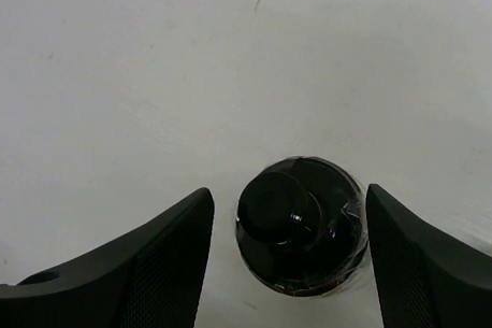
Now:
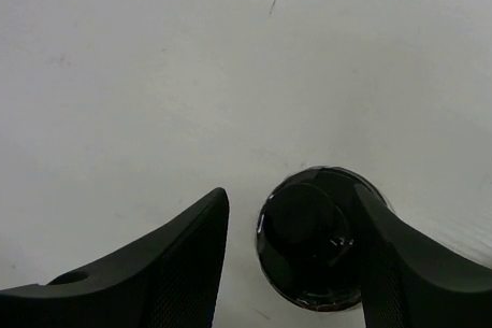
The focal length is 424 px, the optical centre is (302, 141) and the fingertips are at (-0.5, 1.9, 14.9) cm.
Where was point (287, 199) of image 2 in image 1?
[260, 186]
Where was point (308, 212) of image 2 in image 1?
[281, 199]
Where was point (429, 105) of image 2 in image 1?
[410, 99]
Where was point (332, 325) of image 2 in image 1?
[315, 311]
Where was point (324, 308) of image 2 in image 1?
[301, 292]
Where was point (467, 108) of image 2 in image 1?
[447, 100]
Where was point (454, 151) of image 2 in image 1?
[434, 142]
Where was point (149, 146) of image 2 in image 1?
[139, 144]
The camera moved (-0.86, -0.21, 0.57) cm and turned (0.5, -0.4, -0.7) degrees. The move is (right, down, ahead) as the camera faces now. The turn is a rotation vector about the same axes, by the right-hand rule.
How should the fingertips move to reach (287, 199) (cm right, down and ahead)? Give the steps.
Same point in image 1: (260, 186)
Lens distortion: small
Corrected for the turn = (260, 186) rotated by (-0.5, 0.4, 0.7) degrees = (262, 189)
Parallax in x = 262 − 287 = -25 px
Pixels from centre = 262 − 302 = -40 px
Depth = (focal length × move right − pixels from centre × move ahead) ÷ parallax = (424 × (-0.86) − (-40) × 0.57) ÷ (-25) = (-364.64 − (-22.8)) ÷ (-25) = -341.84 ÷ (-25) = 13.7 cm
Right of the camera = (x − centre x) × depth ÷ focal length = (287 − 302) × 13.7 ÷ 424 = -0.5 cm
Down from the camera = (y − centre y) × depth ÷ focal length = (199 − 141) × 13.7 ÷ 424 = 1.9 cm
Offset = (right, down, depth) − fingertips = (-0.5, 1.9, 13.7) − (-0.5, 1.9, 14.9) = (0.0, 0.0, -1.2) cm
Would closing now pinch that exact spot? yes
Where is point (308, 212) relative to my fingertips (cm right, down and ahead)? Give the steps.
Same point in image 1: (281, 199)
Lens distortion: small
Corrected for the turn = (281, 199) rotated by (-0.5, 0.4, 0.7) degrees = (283, 203)
Parallax in x = 283 − 308 = -25 px
Pixels from centre = 283 − 302 = -19 px
Depth = (focal length × move right − pixels from centre × move ahead) ÷ parallax = (424 × (-0.86) − (-19) × 0.57) ÷ (-25) = (-364.64 − (-10.83)) ÷ (-25) = -353.81 ÷ (-25) = 14.2 cm
Right of the camera = (x − centre x) × depth ÷ focal length = (308 − 302) × 14.2 ÷ 424 = 0.2 cm
Down from the camera = (y − centre y) × depth ÷ focal length = (212 − 141) × 14.2 ÷ 424 = 2.4 cm
Offset = (right, down, depth) − fingertips = (0.2, 2.4, 14.2) − (-0.5, 1.9, 14.9) = (0.7, 0.5, -0.7) cm
Would closing now pinch that exact spot? yes
